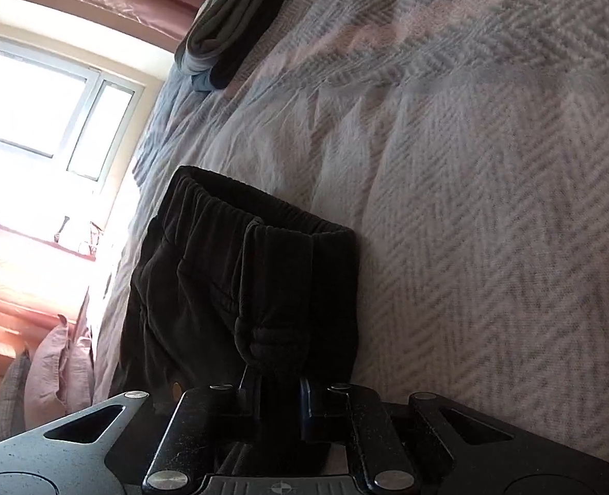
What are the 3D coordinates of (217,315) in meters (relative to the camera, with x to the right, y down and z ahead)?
(-0.039, 0.031, 0.170)

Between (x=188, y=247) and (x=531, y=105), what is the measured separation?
174 millimetres

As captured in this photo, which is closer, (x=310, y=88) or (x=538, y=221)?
(x=538, y=221)

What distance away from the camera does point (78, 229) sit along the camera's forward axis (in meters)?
2.098

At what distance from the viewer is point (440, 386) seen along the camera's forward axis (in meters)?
0.106

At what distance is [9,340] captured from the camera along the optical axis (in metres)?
1.480

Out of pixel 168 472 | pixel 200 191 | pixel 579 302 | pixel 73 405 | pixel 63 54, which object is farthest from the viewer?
pixel 63 54

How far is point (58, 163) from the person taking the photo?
82.94 inches

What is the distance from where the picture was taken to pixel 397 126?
6.42 inches

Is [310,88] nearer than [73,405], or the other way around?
[310,88]

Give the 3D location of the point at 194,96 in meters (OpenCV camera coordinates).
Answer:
(-0.216, -0.308, 0.712)

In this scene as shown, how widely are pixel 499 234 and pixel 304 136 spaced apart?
0.526 ft

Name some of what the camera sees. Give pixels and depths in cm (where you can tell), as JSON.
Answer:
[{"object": "window", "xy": [23, 110]}, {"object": "pants", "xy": [229, 281]}, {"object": "elastic waistband", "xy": [260, 214]}, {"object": "grey herringbone blanket", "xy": [513, 229], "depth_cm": 10.0}]

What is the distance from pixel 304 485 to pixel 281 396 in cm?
6.6

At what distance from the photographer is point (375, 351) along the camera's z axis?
13.3cm

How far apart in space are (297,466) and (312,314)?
0.054m

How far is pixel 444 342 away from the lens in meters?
0.110

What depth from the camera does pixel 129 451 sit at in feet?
0.207
